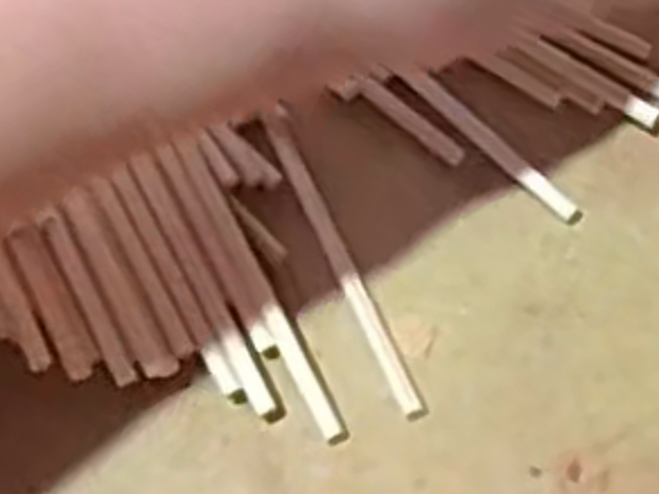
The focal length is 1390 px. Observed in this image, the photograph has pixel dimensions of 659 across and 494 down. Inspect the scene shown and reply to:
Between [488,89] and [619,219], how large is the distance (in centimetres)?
5.2

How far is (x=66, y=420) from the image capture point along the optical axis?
335mm

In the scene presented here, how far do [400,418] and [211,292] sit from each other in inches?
2.18

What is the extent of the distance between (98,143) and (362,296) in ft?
0.329

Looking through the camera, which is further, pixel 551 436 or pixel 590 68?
pixel 590 68

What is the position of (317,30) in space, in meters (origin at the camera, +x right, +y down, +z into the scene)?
(-0.002, -0.043, 0.277)

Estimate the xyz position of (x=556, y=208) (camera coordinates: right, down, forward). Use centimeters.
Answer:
(5.7, -1.0, 34.9)

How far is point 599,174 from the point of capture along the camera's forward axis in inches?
13.91

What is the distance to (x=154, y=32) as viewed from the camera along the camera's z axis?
0.870 ft

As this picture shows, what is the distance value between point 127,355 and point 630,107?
0.463 ft

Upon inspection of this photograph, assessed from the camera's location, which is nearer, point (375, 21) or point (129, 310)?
point (375, 21)

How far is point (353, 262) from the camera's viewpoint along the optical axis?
1.146 ft

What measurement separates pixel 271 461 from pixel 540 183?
0.317 feet

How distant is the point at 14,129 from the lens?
0.254m

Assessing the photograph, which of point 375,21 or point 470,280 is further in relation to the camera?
point 470,280

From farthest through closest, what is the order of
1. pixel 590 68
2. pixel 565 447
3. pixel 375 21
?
pixel 590 68 > pixel 565 447 > pixel 375 21

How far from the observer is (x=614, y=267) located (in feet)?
1.115

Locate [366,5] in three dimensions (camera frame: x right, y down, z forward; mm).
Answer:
(7, -49, 281)

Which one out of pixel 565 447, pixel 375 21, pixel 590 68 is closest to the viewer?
pixel 375 21

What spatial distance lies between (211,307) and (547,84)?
0.107 meters

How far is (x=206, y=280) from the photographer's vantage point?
1.116 feet

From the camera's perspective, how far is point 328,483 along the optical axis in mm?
322

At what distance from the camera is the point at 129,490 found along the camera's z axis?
32.9cm
